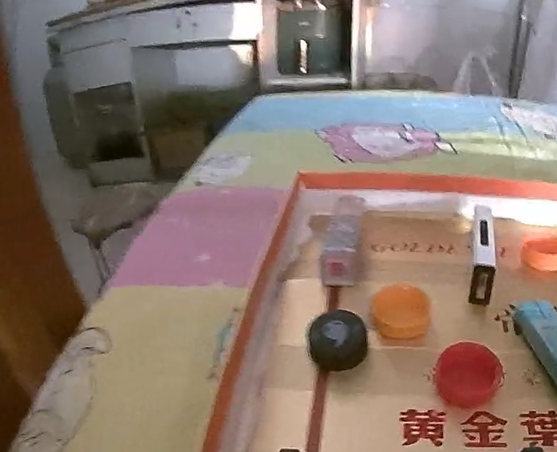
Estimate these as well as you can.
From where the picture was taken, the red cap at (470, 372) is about 20 centimeters away.
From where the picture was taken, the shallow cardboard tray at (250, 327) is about 23 centimeters away.
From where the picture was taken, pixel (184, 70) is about 194 centimeters away.
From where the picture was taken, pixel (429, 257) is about 29 centimeters away.
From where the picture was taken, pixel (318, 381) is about 22 centimeters away.
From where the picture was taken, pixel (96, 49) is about 174 centimeters away.
